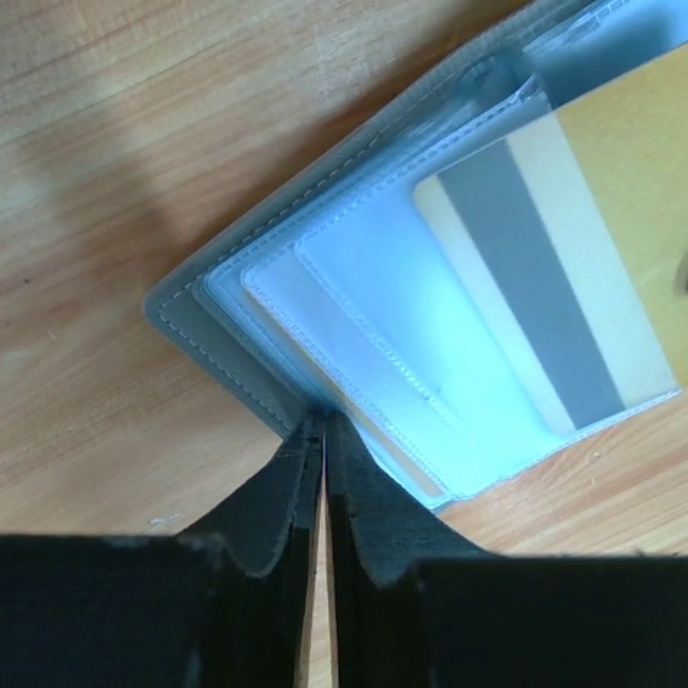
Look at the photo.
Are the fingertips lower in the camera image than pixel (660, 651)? No.
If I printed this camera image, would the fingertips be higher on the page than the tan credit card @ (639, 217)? No.
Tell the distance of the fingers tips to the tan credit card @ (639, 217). 81 mm.
